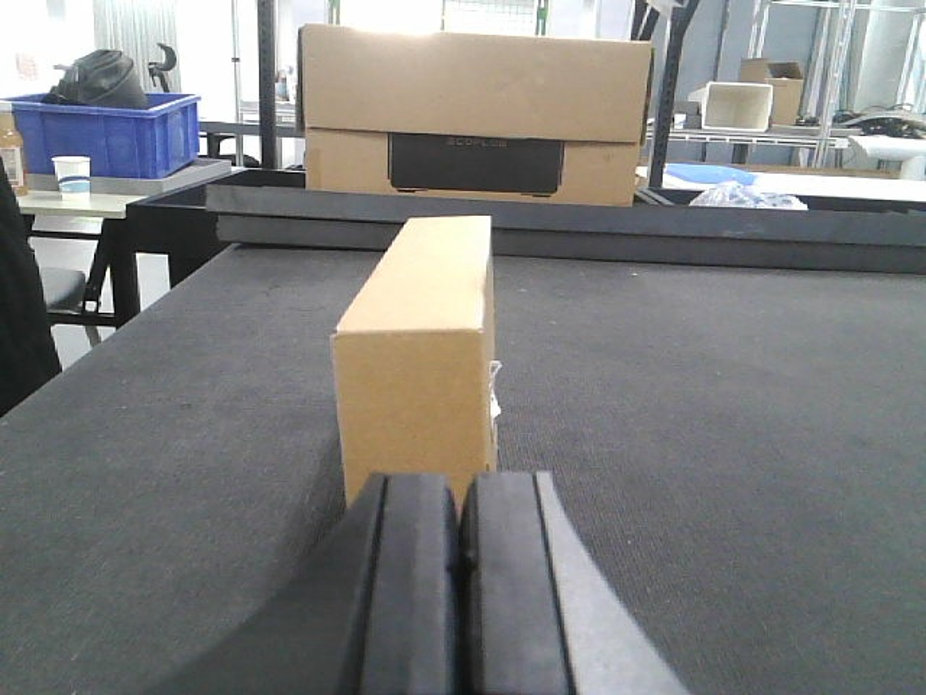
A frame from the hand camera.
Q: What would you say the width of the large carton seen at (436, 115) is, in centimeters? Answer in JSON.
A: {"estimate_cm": 21.4}
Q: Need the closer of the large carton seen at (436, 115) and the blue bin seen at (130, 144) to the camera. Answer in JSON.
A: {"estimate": "large carton"}
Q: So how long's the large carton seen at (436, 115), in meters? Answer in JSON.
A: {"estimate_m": 0.467}
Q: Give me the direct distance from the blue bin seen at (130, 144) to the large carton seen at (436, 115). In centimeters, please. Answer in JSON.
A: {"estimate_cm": 91.2}
